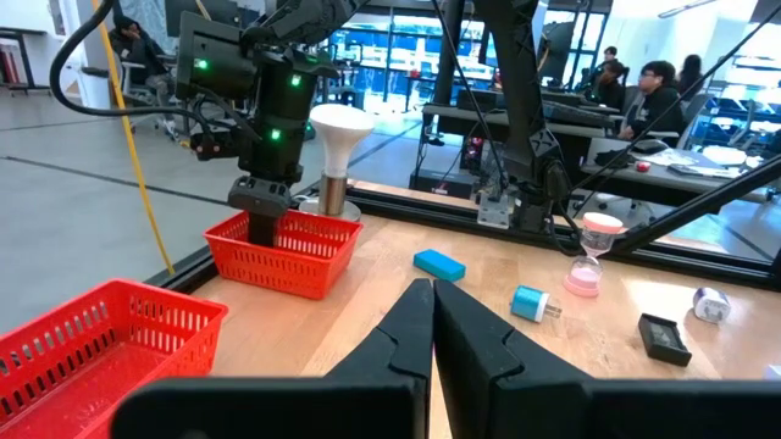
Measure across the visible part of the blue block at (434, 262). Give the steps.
Physical span ≈ 6.6 cm
Edge pixels: (416, 254), (462, 276)
Span in pixels = sqrt((462 - 416)^2 + (276 - 254)^2) = 51 px
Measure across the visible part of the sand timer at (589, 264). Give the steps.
Physical span ≈ 10.4 cm
Edge pixels: (580, 295), (605, 215)
Span in pixels = sqrt((605 - 580)^2 + (295 - 215)^2) = 84 px
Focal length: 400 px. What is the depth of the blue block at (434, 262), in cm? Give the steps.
Distance from the camera = focal length * physical span / span in pixels = 400 * 6.6 / 51 = 51.8 cm
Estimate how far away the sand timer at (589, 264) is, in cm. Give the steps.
Distance from the camera = focal length * physical span / span in pixels = 400 * 10.4 / 84 = 49.5 cm
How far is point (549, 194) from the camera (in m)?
0.608
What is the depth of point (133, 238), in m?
2.217
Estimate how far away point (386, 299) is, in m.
0.442
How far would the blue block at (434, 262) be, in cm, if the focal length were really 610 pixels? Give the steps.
Distance from the camera = focal length * physical span / span in pixels = 610 * 6.6 / 51 = 78.9 cm
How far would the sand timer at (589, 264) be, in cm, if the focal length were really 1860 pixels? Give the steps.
Distance from the camera = focal length * physical span / span in pixels = 1860 * 10.4 / 84 = 230.3 cm
